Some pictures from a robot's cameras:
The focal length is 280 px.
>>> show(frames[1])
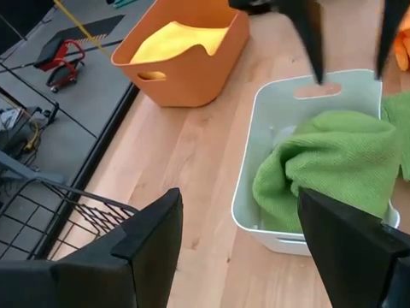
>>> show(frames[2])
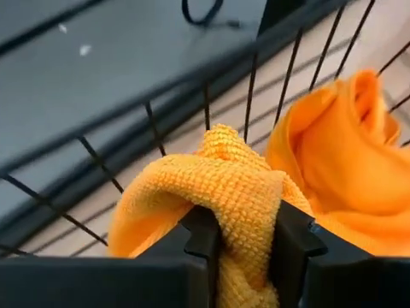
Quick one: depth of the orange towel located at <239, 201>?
7.6 centimetres.

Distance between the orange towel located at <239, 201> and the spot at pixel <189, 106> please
Looks like 17.8 centimetres.

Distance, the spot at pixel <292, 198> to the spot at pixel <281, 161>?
Around 11.7 centimetres.

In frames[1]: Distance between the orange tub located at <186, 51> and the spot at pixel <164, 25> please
Approximately 22.9 centimetres.

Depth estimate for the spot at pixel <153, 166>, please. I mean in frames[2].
About 9.3 centimetres from the camera.

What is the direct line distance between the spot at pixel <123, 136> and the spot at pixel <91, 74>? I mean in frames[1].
approx 316.6 centimetres

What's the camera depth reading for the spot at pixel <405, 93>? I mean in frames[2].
28.1 centimetres or so.

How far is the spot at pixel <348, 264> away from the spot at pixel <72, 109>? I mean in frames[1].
332.1 centimetres

